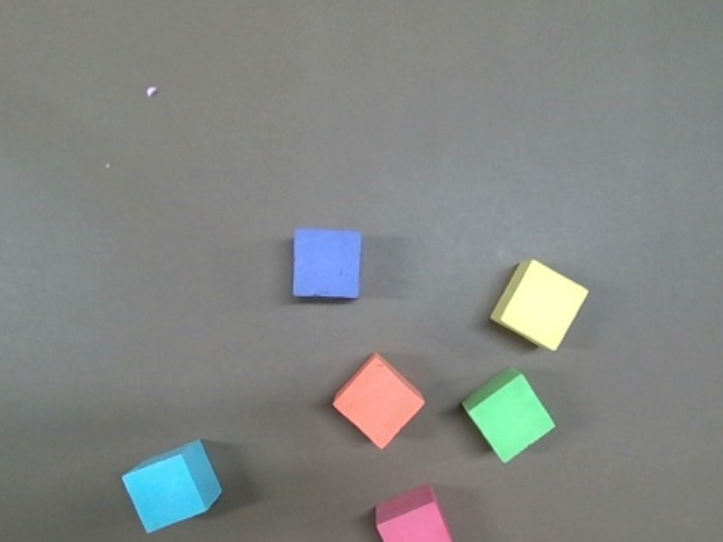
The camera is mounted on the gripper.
Which of the green block seen at (505, 410) or the purple block seen at (327, 254) has the larger y coordinate if y increases downward in the image?
the green block
After a horizontal flip of the picture, would the purple block seen at (327, 254) sit further to the left or right than the green block seen at (505, 410)?
right
A person stands across from the camera looking straight at it. To that person, is the orange cube seen at (377, 398) on the right or left side of the green block seen at (505, 410)?
right
If a caption for this image read 'the purple block seen at (327, 254) is on the left, the yellow cube seen at (538, 307) is on the right', would the caption contain an error?
no
Which side of the frame, right or left, holds the yellow cube seen at (538, 307)?
right
